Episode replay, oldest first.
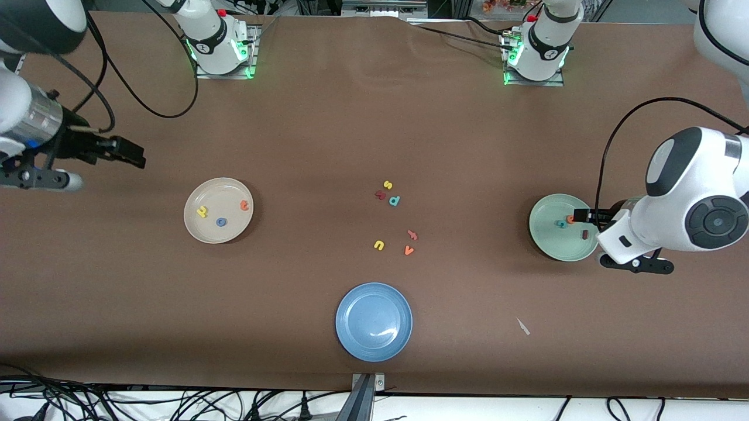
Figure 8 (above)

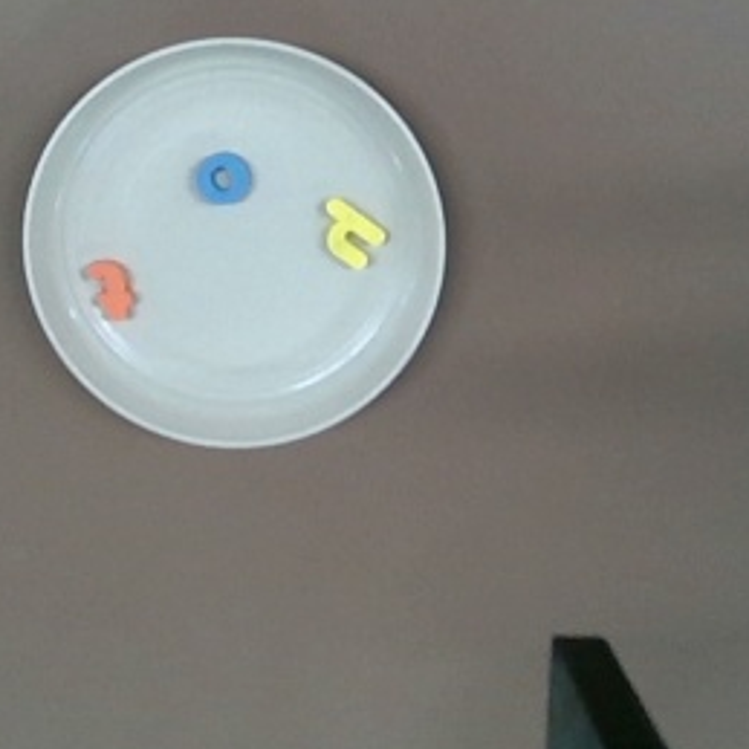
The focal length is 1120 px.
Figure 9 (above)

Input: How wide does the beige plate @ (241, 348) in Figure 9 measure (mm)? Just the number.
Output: 199
